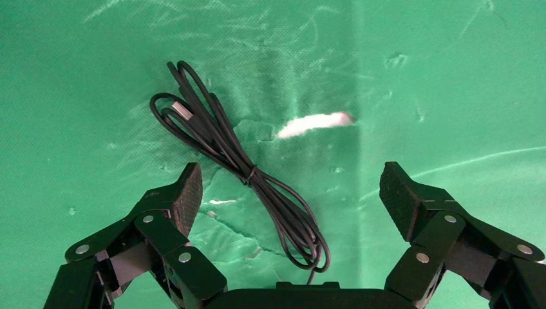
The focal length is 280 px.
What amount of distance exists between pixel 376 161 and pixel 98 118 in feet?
0.50

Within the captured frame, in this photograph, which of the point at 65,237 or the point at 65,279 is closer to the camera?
the point at 65,279

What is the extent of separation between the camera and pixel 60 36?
128 mm

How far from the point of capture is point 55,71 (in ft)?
0.43

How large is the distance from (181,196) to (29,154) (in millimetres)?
87

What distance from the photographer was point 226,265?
0.555 ft

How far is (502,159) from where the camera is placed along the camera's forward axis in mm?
177

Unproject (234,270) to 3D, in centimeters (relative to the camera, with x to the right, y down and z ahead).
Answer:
(-2.5, 6.9, 17.1)

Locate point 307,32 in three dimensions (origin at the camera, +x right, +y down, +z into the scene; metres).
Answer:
(0.017, -0.065, 0.146)

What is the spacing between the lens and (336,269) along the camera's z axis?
184mm

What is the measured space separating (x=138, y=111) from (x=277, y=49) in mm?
77

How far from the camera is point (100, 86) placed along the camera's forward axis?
0.14 m

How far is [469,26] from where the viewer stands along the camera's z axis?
6.12 inches

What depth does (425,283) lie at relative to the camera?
2.79 inches

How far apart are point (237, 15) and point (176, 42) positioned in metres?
0.03

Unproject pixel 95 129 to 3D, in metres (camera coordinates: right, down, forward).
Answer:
(-0.090, -0.014, 0.139)

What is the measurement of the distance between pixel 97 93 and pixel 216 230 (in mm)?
95

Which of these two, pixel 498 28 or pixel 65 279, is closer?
pixel 65 279

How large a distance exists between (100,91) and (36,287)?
114 millimetres

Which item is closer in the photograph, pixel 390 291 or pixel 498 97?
pixel 390 291

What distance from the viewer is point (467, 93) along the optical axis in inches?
6.47
